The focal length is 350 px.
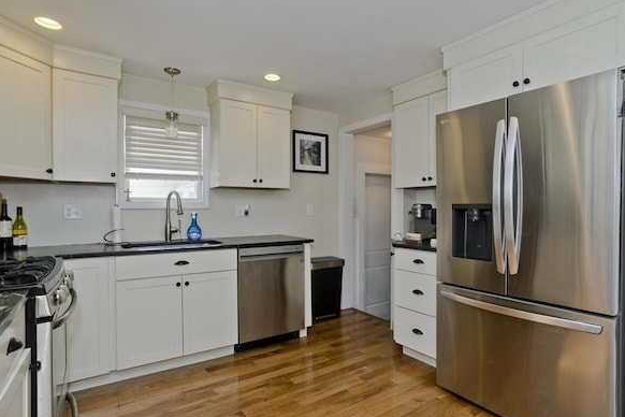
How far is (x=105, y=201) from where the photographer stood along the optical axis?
2945mm

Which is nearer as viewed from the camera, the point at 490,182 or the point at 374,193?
the point at 490,182

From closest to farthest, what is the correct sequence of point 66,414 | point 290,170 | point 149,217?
point 66,414
point 149,217
point 290,170

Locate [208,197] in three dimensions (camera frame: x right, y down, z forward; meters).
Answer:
(-0.99, -0.11, 3.42)

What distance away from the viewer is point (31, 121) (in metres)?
2.37

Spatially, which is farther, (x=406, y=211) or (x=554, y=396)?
(x=406, y=211)

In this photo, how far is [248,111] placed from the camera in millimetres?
3315

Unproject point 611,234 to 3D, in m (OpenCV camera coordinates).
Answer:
(1.37, 0.12, 1.57)

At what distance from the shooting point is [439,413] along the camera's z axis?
2.09 m

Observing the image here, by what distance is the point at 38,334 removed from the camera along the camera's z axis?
1.38 meters

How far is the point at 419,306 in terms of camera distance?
2708mm

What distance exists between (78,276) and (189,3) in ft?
5.98

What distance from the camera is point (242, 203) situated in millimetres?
3618

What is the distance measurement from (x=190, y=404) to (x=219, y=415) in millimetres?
246

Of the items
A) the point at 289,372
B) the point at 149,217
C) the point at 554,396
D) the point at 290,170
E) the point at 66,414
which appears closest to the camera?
the point at 554,396

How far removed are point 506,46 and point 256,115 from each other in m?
2.11

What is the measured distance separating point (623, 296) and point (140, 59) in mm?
3345

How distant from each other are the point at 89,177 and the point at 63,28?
0.99 m

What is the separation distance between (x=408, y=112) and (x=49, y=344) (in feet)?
9.65

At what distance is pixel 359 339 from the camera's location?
3281mm

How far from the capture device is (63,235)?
2.77 meters

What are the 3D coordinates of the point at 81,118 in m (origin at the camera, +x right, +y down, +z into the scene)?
(-1.67, -0.65, 2.62)
